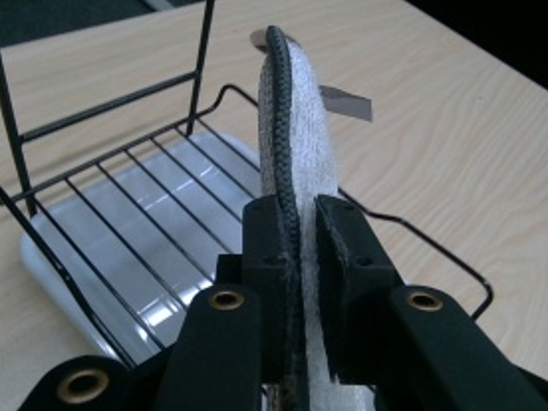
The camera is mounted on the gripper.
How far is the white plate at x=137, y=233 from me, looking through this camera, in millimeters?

226 mm

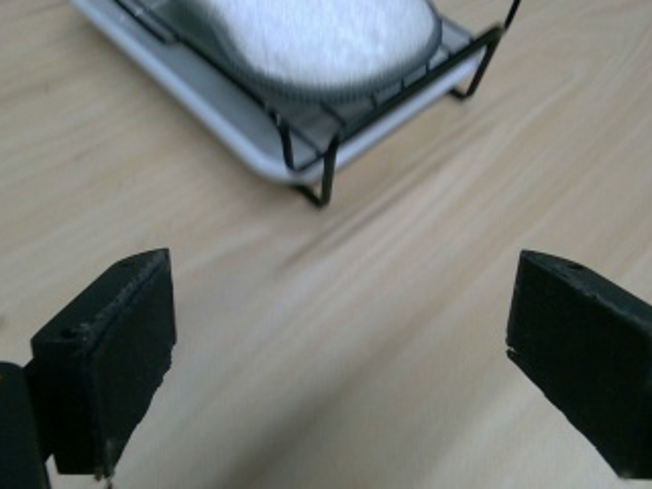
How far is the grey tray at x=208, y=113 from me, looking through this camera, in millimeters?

183 mm

